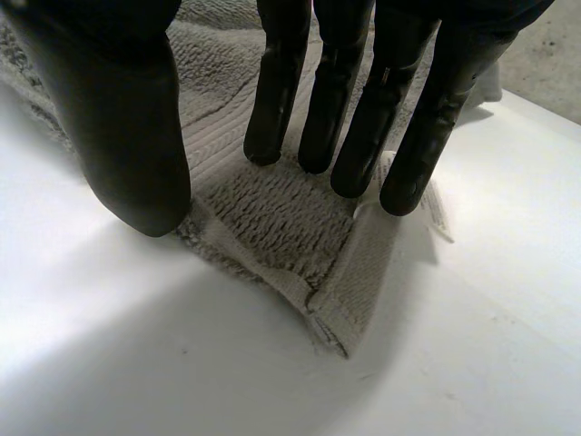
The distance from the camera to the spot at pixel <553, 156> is 410 millimetres.
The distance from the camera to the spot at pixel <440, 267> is 243 millimetres.
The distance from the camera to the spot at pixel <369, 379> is 180 millimetres.
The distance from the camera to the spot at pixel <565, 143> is 448 millimetres.
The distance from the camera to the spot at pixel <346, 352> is 184 millimetres.
